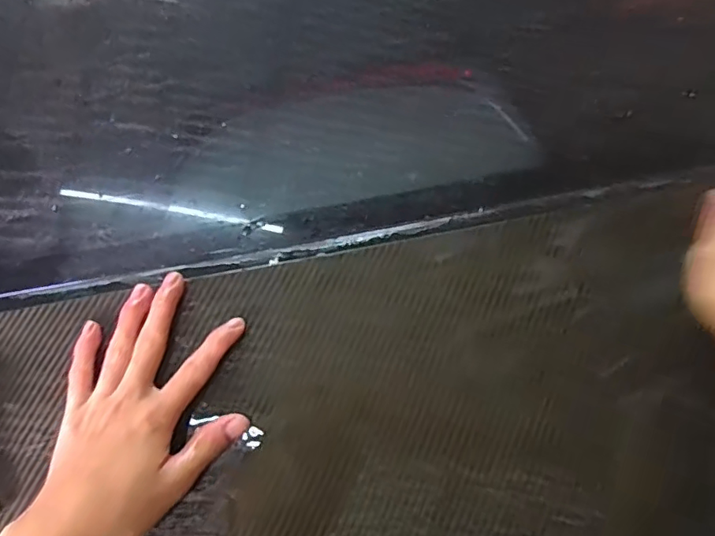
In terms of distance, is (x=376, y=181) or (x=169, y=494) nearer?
(x=169, y=494)

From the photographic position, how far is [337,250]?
16.81 inches

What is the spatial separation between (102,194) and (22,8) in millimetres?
169

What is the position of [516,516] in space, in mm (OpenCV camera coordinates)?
(102, 162, 387)

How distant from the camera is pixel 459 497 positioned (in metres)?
0.388

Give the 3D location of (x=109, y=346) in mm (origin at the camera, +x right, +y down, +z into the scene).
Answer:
(-176, 55, 378)

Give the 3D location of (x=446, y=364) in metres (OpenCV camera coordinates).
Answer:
(0.061, 0.068, 0.409)

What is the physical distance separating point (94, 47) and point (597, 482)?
0.486 meters

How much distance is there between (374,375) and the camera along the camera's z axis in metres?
0.406

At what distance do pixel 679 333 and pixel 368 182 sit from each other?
0.241 m

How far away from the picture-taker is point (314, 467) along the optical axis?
15.30 inches

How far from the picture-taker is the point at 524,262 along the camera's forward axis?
0.426m

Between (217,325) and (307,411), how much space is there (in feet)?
0.287

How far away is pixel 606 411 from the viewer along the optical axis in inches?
16.04

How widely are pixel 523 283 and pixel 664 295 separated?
0.096 metres

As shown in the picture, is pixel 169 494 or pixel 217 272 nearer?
pixel 169 494

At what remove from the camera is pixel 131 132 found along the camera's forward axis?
0.417 meters

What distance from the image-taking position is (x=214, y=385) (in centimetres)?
37.9

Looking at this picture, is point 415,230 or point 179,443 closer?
point 179,443

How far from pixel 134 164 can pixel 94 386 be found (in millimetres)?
170

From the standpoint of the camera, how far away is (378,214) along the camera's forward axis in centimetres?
43.7
